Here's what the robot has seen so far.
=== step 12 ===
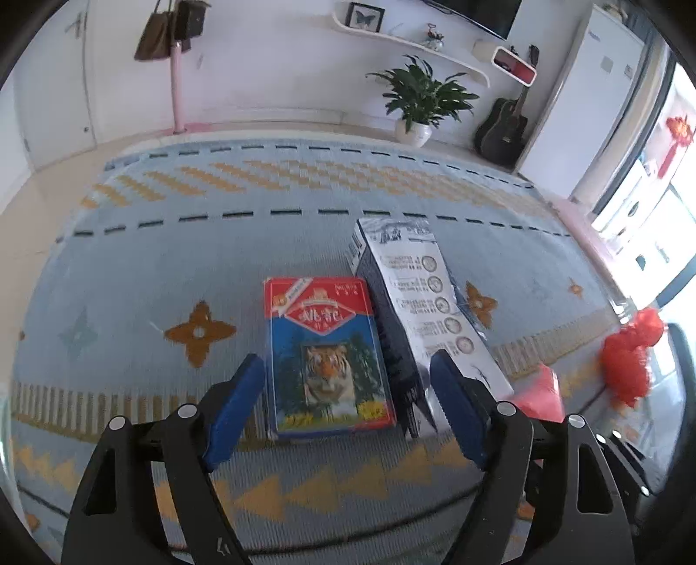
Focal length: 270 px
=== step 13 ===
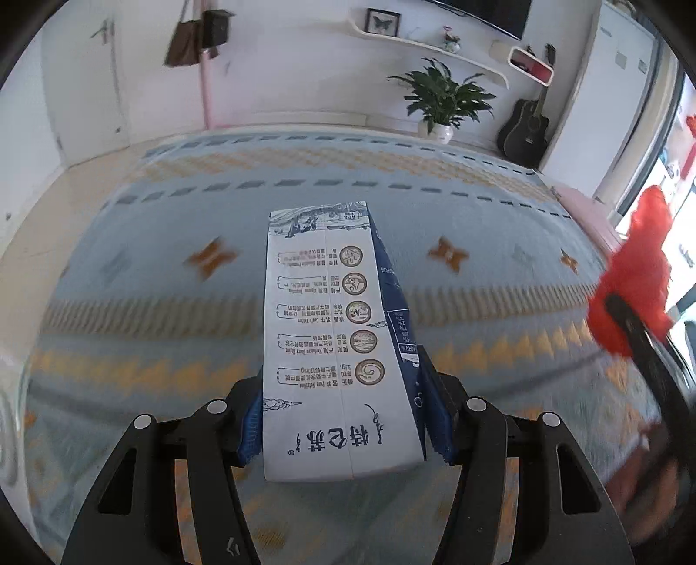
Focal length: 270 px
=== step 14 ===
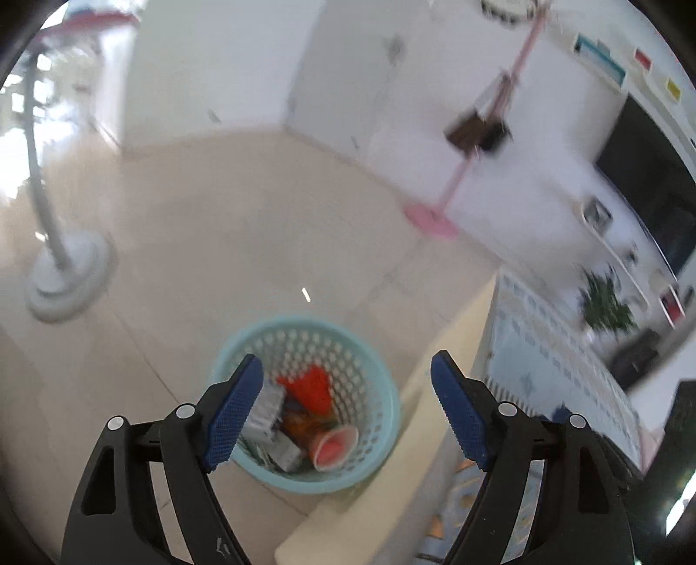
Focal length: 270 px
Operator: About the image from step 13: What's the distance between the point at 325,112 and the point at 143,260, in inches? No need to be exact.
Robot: Around 59 in.
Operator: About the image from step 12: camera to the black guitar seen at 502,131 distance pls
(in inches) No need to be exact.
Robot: Around 55 in.
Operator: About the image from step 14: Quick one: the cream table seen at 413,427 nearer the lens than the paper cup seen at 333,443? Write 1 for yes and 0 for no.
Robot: 1
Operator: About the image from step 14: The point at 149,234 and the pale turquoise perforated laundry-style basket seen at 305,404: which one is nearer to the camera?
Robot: The pale turquoise perforated laundry-style basket seen at 305,404.
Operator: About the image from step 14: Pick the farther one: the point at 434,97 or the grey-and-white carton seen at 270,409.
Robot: The point at 434,97.
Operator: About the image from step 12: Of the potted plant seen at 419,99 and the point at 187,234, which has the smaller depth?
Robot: The point at 187,234.
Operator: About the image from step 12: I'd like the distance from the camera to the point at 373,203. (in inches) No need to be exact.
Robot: Around 10 in.
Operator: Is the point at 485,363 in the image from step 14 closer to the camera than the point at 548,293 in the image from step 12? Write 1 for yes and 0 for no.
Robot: 0
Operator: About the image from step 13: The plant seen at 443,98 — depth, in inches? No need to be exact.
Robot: Around 40 in.
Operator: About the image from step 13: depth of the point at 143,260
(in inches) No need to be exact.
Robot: Around 7 in.
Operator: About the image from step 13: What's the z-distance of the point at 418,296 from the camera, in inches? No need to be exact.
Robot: Around 8 in.
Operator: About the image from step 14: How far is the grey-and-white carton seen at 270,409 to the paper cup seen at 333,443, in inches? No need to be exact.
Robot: Around 5 in.
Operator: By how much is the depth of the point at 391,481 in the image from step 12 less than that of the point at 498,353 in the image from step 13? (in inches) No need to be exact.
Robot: 2 in.
